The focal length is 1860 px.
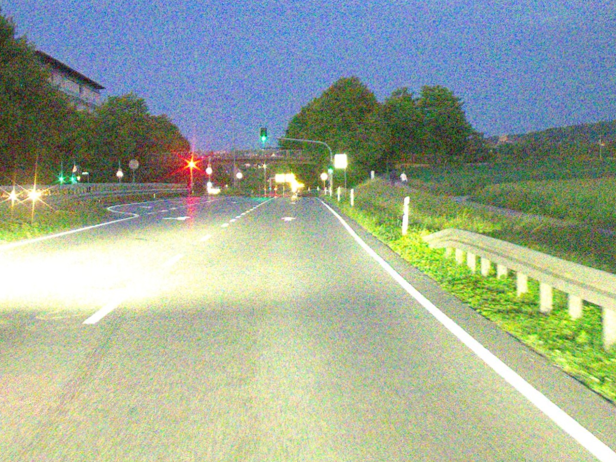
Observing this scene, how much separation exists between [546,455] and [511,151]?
510 cm

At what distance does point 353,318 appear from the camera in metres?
19.6

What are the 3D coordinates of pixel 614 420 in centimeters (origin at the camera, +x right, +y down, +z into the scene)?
(190, 117, 1161)

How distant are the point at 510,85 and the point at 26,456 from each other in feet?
20.0

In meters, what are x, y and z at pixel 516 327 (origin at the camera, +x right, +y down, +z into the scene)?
(2.07, 0.95, 18.55)

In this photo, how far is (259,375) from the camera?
1404 centimetres

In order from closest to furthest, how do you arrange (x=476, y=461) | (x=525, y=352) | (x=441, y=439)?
(x=476, y=461) < (x=441, y=439) < (x=525, y=352)

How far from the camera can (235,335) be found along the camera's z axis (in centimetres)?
1734

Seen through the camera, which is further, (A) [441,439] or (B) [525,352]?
(B) [525,352]

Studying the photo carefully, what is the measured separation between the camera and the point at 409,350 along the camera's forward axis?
53.0ft

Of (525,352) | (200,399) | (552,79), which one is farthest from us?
(525,352)

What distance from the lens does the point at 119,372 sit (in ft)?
46.1

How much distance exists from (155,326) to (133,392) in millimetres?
5226

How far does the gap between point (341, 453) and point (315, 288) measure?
1483 centimetres

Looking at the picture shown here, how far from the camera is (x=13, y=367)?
14427 millimetres

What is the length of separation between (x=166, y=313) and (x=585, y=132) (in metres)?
6.43

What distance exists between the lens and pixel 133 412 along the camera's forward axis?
465 inches

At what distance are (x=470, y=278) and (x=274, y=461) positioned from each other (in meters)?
17.6

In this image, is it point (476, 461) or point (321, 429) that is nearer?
point (476, 461)

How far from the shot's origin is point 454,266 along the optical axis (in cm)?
3041

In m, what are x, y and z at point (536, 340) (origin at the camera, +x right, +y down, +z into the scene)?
(2.13, 1.02, 17.44)

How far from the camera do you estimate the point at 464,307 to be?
21283 millimetres
